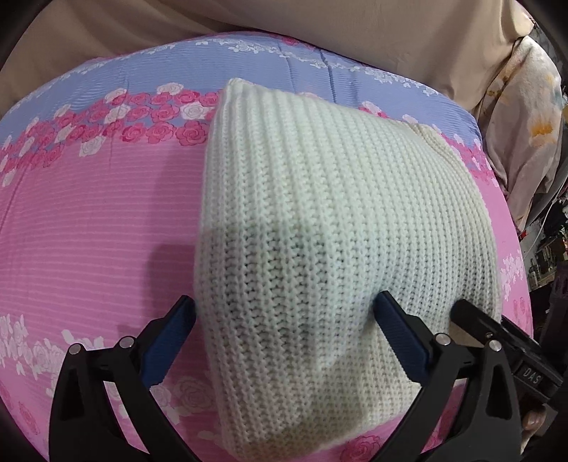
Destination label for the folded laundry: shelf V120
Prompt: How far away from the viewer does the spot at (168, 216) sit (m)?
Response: 0.135 metres.

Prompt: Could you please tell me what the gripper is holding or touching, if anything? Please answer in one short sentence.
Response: The gripper's fingers are touching a white knitted item.

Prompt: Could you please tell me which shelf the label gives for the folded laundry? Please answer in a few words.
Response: Shelf V120

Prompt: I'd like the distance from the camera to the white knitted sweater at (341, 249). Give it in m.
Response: 0.089 metres.

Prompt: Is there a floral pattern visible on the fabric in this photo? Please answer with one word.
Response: Yes

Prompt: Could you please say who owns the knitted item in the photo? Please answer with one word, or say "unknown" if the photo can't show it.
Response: Unknown

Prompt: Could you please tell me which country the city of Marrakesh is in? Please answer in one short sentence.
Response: Marrakesh is in Morocco.

